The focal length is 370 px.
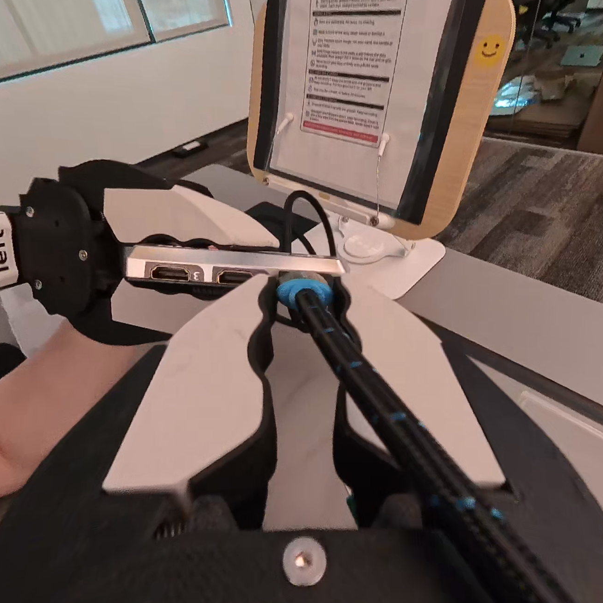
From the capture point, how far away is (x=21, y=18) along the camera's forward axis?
7.415 ft

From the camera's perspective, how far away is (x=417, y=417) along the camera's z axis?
7.5 cm

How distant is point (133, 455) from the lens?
6.9 cm

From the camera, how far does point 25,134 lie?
2427 mm

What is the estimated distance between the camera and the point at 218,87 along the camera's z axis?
3.211 metres

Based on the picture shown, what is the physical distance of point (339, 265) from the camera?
15.0 cm

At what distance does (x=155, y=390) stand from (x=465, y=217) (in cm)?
207.5

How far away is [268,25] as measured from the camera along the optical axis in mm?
480

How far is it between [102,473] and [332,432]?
0.353 m

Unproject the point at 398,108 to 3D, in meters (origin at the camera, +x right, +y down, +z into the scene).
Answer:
(0.103, -0.201, 0.388)

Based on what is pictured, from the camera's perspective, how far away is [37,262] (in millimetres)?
210

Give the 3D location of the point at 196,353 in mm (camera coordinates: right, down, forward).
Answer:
(-26, 13, 92)

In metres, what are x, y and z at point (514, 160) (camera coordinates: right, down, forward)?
(1.331, -0.872, 2.289)

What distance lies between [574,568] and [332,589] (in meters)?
0.035

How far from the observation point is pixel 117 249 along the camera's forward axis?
208mm

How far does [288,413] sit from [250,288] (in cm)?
32.6
